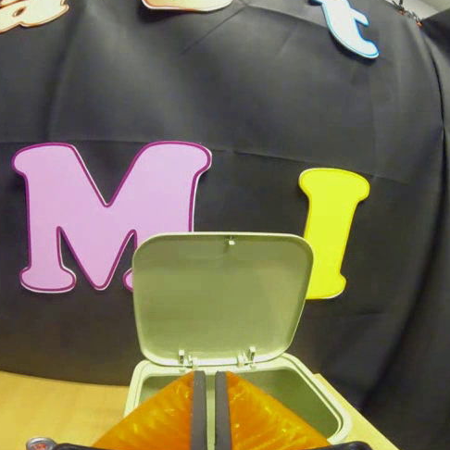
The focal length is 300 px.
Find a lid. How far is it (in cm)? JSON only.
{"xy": [218, 281], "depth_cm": 31.9}
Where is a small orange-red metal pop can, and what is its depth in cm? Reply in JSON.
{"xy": [42, 444], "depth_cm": 31.6}
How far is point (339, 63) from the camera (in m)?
0.465
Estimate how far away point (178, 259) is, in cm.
30.6
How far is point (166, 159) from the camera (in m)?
0.467
